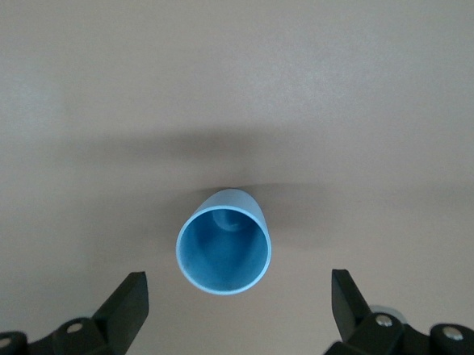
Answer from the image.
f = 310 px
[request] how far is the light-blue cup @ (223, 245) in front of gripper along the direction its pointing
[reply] About 7 in.
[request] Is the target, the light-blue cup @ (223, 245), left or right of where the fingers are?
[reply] Left.
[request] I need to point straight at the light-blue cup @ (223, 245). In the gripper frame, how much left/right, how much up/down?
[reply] Left: 1 in, then down: 2 in.
